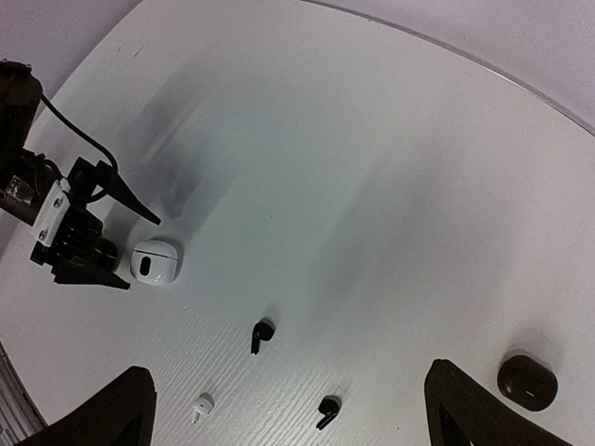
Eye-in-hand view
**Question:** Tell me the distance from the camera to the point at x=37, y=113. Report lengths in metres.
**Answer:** 0.458

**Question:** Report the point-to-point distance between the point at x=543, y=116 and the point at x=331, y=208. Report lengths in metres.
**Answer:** 0.281

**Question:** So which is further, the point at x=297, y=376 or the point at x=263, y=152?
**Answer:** point at x=263, y=152

